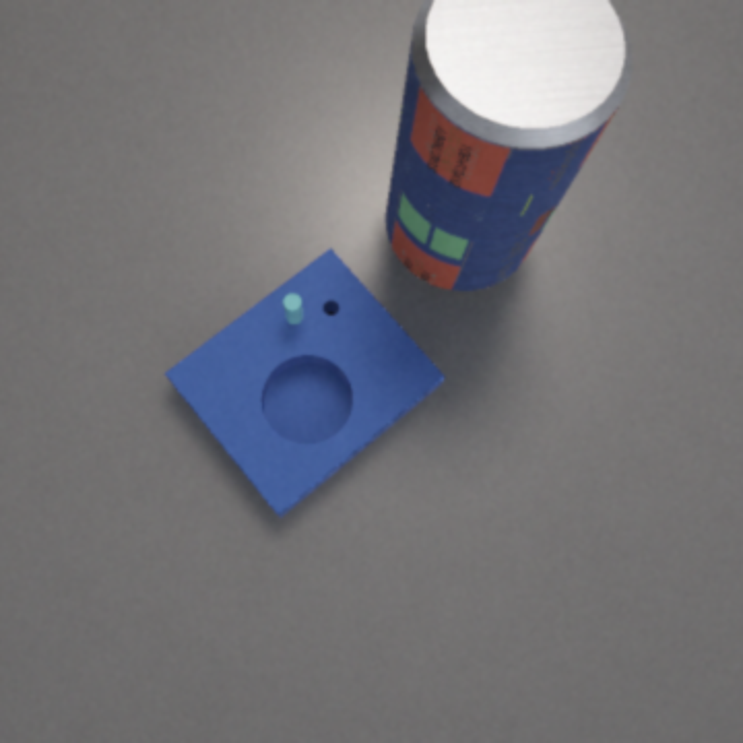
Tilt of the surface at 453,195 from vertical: 0°
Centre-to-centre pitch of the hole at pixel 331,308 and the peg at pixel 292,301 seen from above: 15 mm
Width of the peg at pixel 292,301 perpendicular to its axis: 7 mm
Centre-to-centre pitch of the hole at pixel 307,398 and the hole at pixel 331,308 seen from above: 39 mm
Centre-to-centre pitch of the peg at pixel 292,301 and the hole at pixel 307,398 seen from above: 35 mm
